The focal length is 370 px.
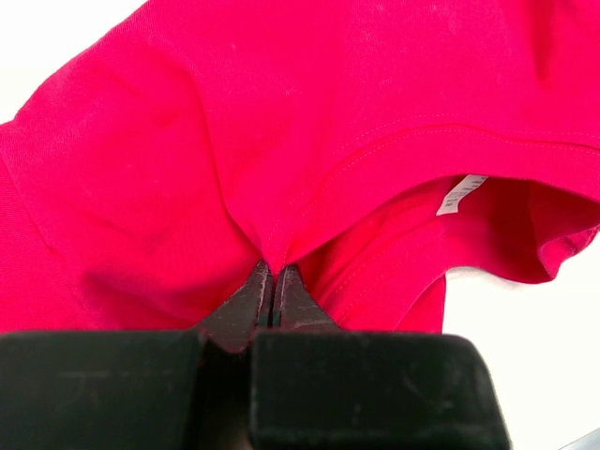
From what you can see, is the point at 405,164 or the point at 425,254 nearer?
the point at 405,164

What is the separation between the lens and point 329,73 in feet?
0.507

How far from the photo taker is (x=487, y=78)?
0.167 metres

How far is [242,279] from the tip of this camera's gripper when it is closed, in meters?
0.030

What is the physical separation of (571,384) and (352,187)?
0.189m

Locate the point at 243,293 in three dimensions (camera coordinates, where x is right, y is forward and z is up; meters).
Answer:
(-0.014, 0.107, -0.019)

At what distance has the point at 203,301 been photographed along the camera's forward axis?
0.577 feet

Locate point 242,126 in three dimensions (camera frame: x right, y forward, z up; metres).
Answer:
(-0.021, 0.150, 0.042)

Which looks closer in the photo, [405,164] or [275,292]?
[275,292]

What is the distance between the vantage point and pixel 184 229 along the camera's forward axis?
166 millimetres

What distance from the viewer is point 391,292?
198 mm

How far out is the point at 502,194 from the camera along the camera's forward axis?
0.188 m

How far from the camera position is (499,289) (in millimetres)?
216

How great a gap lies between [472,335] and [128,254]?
191 millimetres

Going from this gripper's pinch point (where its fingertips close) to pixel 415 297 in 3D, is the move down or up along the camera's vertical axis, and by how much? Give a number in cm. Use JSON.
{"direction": "down", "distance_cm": 2.1}

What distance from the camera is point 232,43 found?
152 mm

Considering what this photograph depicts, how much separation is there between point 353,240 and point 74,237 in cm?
12.9

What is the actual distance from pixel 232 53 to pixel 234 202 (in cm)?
6.2

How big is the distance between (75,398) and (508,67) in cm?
20.5

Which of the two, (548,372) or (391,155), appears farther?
(548,372)

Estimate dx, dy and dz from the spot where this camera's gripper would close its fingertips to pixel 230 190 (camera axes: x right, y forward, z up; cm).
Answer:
(-2.2, 0.9, 3.3)

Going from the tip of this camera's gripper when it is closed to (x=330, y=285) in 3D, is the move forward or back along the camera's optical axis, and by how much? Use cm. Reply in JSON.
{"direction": "forward", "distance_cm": 4.0}

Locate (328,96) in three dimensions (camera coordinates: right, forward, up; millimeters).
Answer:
(15, 154, 56)

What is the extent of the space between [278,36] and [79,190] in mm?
108

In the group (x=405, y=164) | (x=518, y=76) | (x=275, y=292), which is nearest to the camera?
(x=275, y=292)

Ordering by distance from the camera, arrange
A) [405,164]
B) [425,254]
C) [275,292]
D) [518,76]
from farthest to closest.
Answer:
1. [425,254]
2. [518,76]
3. [405,164]
4. [275,292]

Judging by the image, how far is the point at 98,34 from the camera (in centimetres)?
21.0
